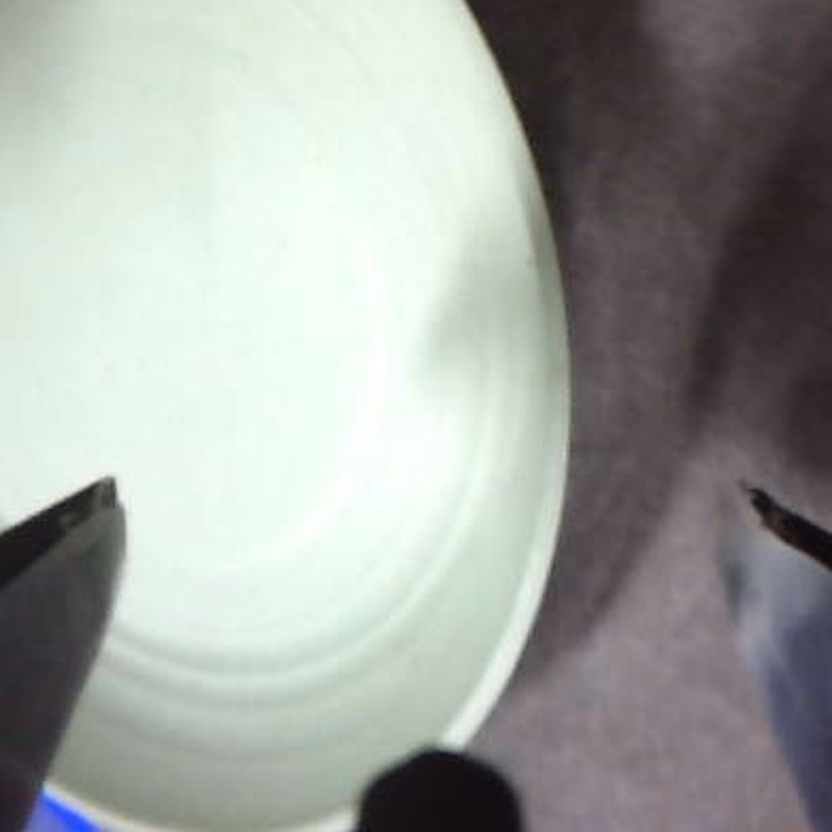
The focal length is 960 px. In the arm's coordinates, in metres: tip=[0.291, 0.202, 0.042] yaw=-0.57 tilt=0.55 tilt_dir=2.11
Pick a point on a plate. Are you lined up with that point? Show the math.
Plate: at (143, 188)
Going straight down, the gripper lands at: (487, 466)
Offset right in the picture: about -0.078 m
Offset up in the picture: about 0.042 m
Picture right, in the arm's axes = (cos(yaw), sin(yaw)) = (cos(-0.57), sin(-0.57)) = (0.842, -0.540)
Picture up, in the arm's axes = (-sin(yaw), cos(yaw)) = (0.540, 0.842)
Move = offset right * picture right + offset up * picture up = -0.078 * (0.842, -0.540) + 0.042 * (0.540, 0.842) = (-0.043, 0.077) m
Goal = tip + move = (0.291, 0.202) + (-0.043, 0.077) = (0.248, 0.279) m
Distance to move = sqrt((-0.043)^2 + 0.077^2) = 0.088 m
Lined up (within 0.02 m)? 0.088 >= 0.02, so no
